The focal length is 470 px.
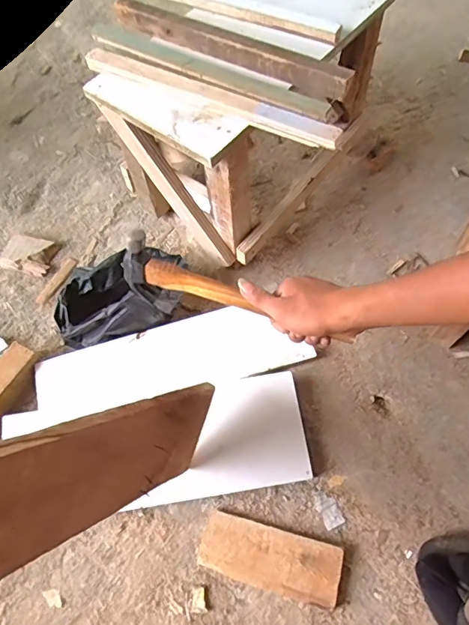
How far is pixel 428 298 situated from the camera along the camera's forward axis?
0.399 m

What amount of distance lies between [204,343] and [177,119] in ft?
1.028

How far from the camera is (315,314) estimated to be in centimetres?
47.1

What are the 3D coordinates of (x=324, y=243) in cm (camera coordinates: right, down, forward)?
(15.5, -11.8, 80.8)

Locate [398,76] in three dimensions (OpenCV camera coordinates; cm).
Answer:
(35.1, -50.5, 100.4)

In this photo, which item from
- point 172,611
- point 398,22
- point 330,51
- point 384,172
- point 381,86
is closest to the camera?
point 172,611

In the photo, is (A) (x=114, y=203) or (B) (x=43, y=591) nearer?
(B) (x=43, y=591)

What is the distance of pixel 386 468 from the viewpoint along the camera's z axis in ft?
2.055

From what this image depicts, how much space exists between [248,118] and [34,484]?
0.450m

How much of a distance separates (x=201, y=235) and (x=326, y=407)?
0.318 metres

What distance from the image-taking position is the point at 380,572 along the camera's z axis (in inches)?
22.52

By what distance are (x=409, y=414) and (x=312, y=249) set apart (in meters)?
0.310

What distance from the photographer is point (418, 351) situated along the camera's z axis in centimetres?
70.2

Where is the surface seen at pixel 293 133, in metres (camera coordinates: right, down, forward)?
(0.068, -0.207, 0.544)

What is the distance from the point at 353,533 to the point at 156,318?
0.401 metres

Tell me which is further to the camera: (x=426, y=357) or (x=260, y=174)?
(x=260, y=174)

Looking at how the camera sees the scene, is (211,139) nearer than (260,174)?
Yes

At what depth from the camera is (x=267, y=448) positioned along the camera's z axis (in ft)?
2.093

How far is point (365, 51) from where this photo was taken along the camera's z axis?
730 mm

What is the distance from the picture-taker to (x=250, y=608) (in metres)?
0.559

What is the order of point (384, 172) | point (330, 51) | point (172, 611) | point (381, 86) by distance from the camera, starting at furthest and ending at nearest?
point (381, 86)
point (384, 172)
point (330, 51)
point (172, 611)

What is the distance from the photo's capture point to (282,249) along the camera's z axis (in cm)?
80.8

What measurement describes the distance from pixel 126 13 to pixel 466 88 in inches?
28.63
